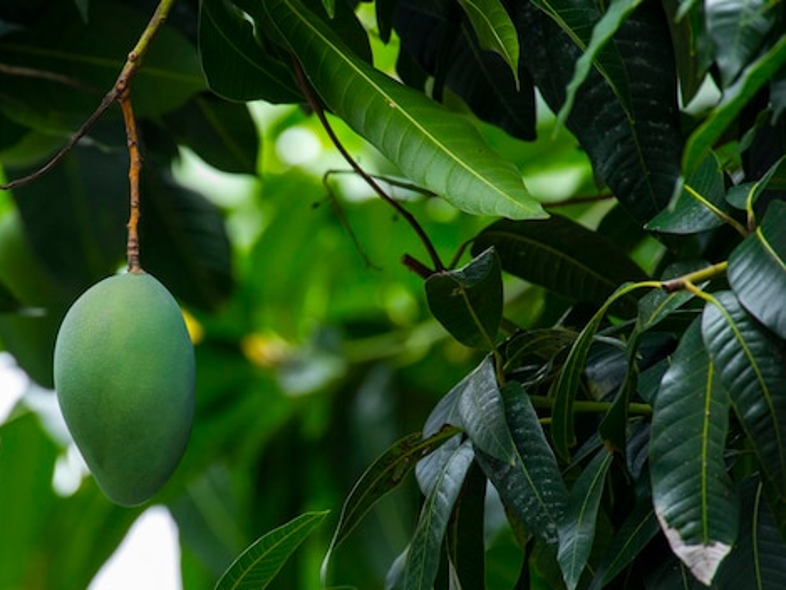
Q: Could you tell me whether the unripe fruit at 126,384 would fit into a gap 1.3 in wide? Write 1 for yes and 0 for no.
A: 0
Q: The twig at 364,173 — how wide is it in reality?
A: Roughly 0.2 in.
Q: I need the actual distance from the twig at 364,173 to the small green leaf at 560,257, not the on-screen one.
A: Roughly 5.3 in.
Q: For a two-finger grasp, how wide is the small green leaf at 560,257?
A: Roughly 1.6 in.
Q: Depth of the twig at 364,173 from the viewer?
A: Roughly 49.0 in.
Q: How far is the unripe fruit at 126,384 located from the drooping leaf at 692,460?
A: Roughly 10.6 in.
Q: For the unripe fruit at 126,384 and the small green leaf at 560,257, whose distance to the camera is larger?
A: The small green leaf.
